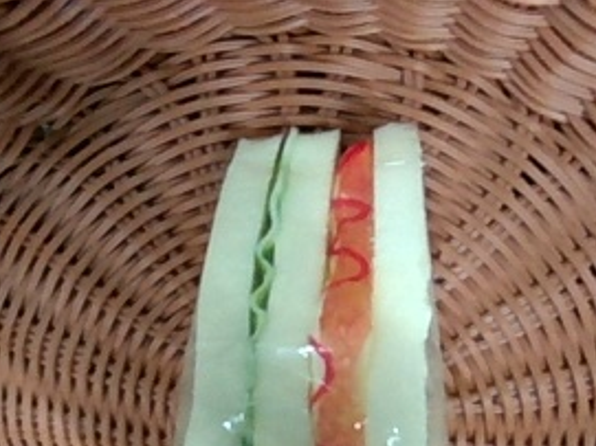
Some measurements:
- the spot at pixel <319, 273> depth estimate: 189 mm
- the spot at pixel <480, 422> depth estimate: 240 mm
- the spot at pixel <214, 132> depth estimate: 232 mm
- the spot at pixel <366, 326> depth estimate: 180 mm
